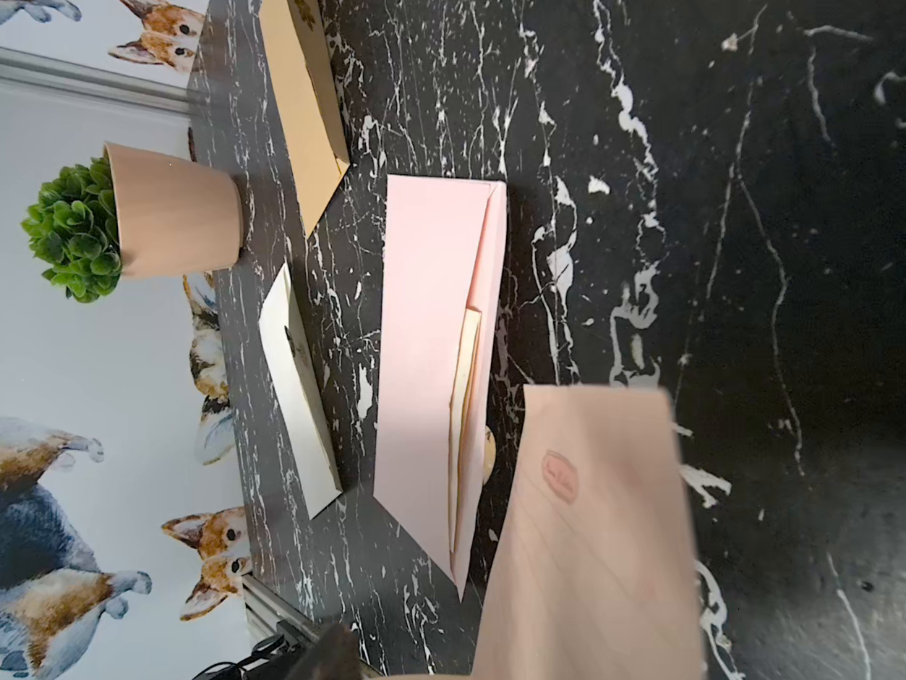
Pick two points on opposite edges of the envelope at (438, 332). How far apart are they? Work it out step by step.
True size: about 22.1 cm
Endpoints: (426, 552), (448, 179)
Size in the image = sqrt((448 - 426)^2 + (552 - 179)^2) = 374 px
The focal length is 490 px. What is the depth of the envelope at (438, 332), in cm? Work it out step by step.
Distance from the camera = focal length * true size / size in the image = 490 * 22.1 / 374 = 29.0 cm
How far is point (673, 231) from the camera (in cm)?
17.2
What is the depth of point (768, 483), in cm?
15.7
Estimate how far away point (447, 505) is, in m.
0.301
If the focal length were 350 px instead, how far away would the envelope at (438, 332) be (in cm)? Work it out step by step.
Distance from the camera = focal length * true size / size in the image = 350 * 22.1 / 374 = 20.7 cm
